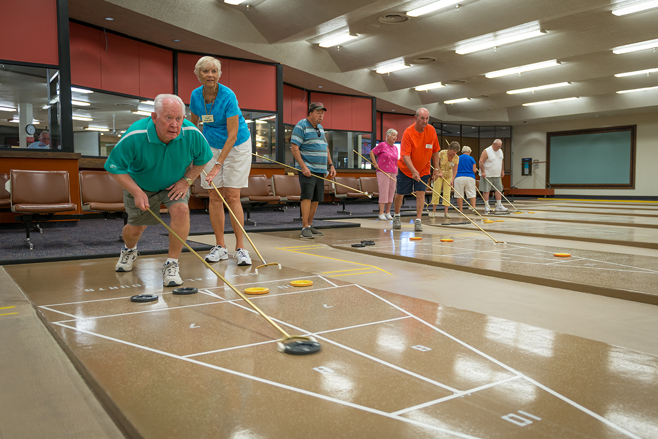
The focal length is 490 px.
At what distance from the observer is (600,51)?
12.4 m

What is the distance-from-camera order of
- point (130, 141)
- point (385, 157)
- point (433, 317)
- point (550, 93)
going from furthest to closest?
point (550, 93) → point (385, 157) → point (130, 141) → point (433, 317)

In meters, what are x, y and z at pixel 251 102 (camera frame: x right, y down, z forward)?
(-1.87, -2.86, 11.90)

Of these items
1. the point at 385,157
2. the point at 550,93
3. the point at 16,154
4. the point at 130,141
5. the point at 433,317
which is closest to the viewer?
the point at 433,317

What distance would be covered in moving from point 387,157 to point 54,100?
216 inches

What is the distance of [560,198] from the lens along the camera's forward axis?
71.6 feet

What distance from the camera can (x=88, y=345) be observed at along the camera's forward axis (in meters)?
1.92

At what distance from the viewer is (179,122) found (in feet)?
9.54

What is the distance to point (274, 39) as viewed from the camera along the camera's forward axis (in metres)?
11.2

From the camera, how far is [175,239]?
3195 millimetres

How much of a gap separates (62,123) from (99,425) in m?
7.06

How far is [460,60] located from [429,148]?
8.40 meters

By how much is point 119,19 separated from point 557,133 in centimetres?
1959

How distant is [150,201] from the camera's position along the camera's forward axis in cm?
333

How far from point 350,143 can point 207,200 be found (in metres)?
7.47

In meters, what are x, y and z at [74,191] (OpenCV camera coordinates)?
(-3.79, -0.42, 7.28)

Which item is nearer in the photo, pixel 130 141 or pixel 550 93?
pixel 130 141

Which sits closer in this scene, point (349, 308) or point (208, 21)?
point (349, 308)

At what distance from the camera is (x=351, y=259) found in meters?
4.26

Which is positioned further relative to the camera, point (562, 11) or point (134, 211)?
point (562, 11)

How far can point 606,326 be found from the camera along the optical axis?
2.26 meters

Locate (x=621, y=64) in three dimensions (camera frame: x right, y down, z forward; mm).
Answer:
(8273, -4388, 13828)

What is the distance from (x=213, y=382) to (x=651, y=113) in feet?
74.7
